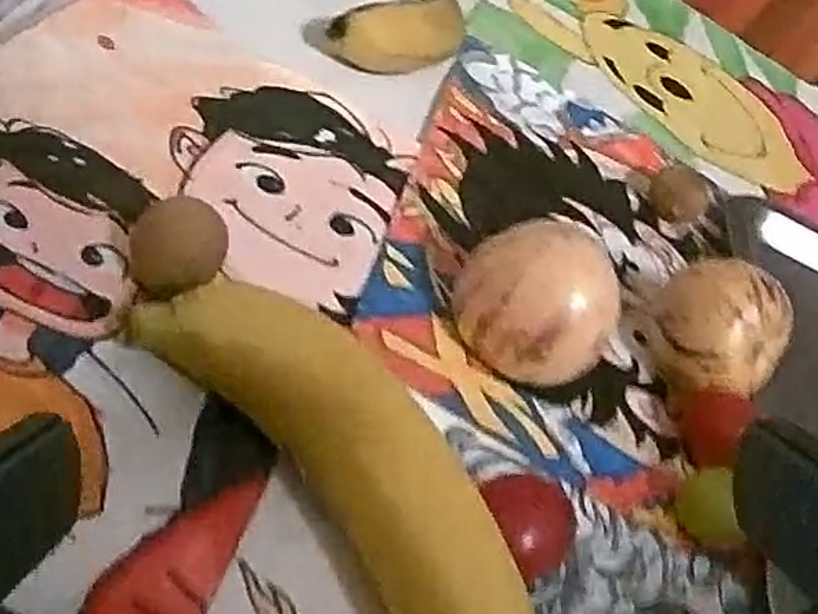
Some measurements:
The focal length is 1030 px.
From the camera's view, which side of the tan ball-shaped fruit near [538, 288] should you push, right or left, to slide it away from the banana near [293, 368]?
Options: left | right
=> left
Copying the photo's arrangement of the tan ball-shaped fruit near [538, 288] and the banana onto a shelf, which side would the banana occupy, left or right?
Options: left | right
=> left
